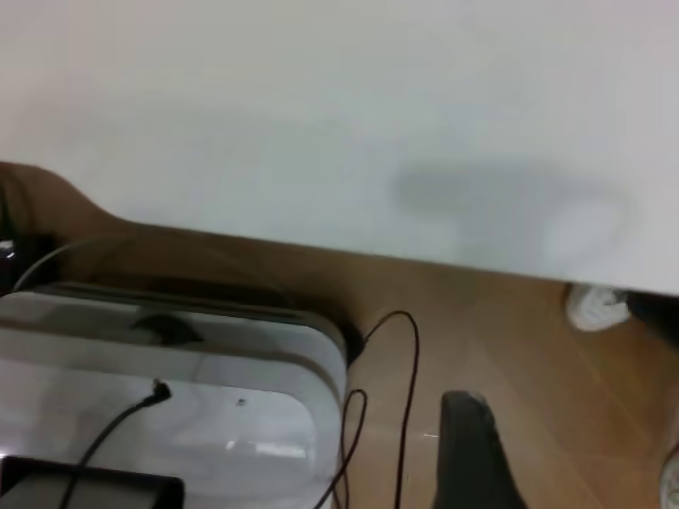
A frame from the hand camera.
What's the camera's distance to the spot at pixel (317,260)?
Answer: 118.6 cm
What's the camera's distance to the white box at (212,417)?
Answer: 74.0 cm
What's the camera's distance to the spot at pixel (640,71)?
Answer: 37.4 cm
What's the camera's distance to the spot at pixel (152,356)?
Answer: 75.0 cm
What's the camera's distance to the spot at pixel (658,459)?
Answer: 123.3 cm
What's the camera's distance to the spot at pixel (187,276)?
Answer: 120.2 cm
